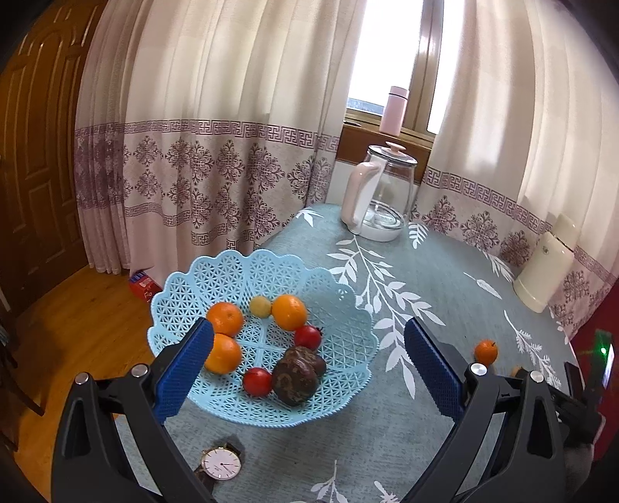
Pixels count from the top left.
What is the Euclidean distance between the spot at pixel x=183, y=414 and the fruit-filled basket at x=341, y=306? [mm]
207 millimeters
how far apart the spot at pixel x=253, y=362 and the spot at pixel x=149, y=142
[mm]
1078 millimeters
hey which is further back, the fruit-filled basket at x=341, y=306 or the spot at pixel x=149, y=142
The spot at pixel x=149, y=142
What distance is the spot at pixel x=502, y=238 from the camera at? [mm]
564 millimeters
